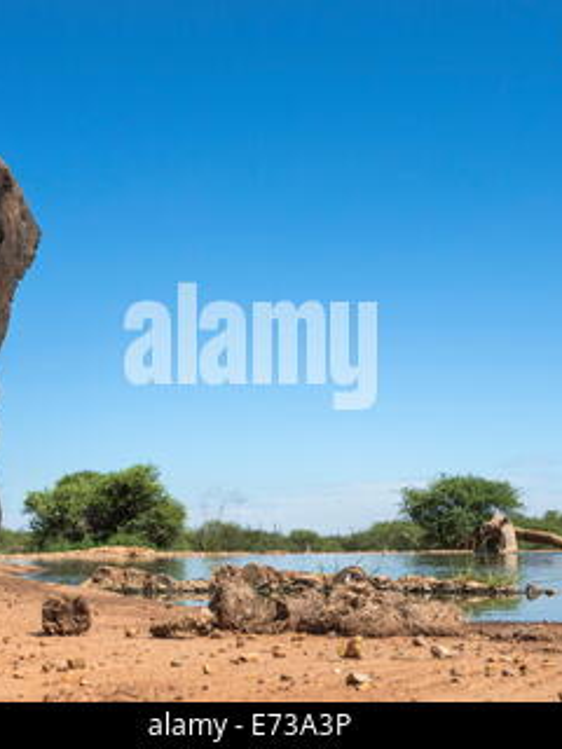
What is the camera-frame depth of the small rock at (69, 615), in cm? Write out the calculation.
Opposite edges: (40, 615), (92, 615)
Physical span parallel to the image plane: about 33.9 cm
Span in pixels = 92 - 40 = 52 px
Focal length: about 1060 px
Depth = focal length * physical span / span in pixels = 1060 * 33.9 / 52 = 691.0 cm
